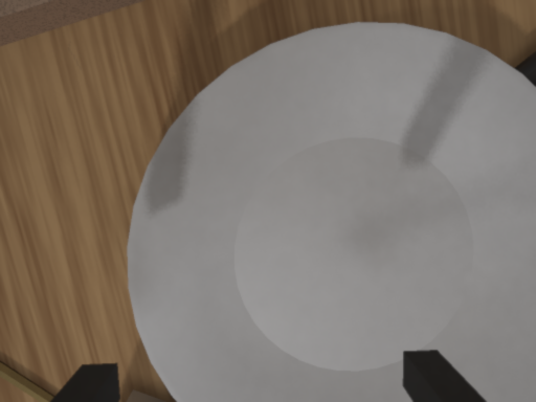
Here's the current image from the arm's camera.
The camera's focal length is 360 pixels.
Operator: Shift the hand to face the plate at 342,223: how much over and up or down?
A) right 0.039 m, up 0.038 m
B) left 0.039 m, up 0.038 m
C) right 0.039 m, down 0.038 m
D) left 0.039 m, down 0.038 m
Robot: A) right 0.039 m, up 0.038 m
Operator: Is the surface at 299,376 leftward or rightward of the gripper?
A) right
B) left
Robot: A) right
Operator: Lining up with the surface at 333,228 — what's the left/right and up/down move for the gripper?
A) right 0.034 m, up 0.036 m
B) left 0.034 m, down 0.036 m
C) right 0.034 m, down 0.036 m
D) left 0.034 m, up 0.036 m
Robot: A) right 0.034 m, up 0.036 m
Operator: Could you estimate how far the surface at 378,236 is from the fingertips of the gripper?
A) 0.086 m
B) 0.020 m
C) 0.042 m
Robot: A) 0.086 m
